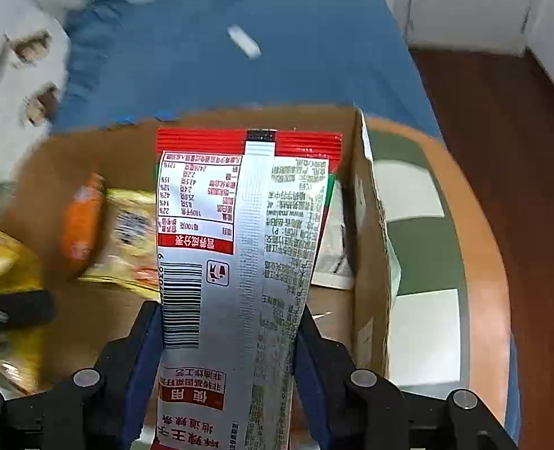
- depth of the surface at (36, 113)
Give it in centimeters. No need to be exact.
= 91
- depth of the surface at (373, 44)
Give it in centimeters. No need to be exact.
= 91
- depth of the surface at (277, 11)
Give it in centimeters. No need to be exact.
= 103
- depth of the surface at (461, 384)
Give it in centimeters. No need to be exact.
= 24
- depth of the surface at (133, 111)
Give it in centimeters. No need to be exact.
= 90
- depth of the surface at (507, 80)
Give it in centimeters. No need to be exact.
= 144
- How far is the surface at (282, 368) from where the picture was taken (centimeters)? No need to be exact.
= 11
